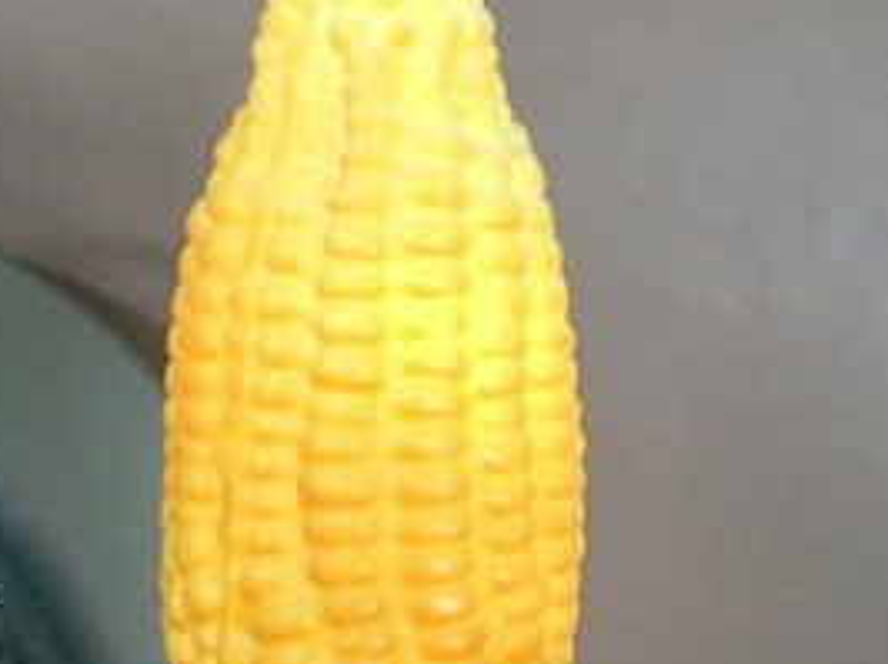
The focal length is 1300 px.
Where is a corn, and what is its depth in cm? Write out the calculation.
Location: (372, 515)
Endpoints: (168, 430), (579, 430)
Size in pixels = 579 − 168 = 411 px
Actual size ≈ 4.3 cm
Distance from the camera = focal length × actual size ÷ size in pixels = 1300 × 4.3 ÷ 411 = 13.6 cm
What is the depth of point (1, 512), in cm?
23.0
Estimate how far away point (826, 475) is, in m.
0.37
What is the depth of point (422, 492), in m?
0.13
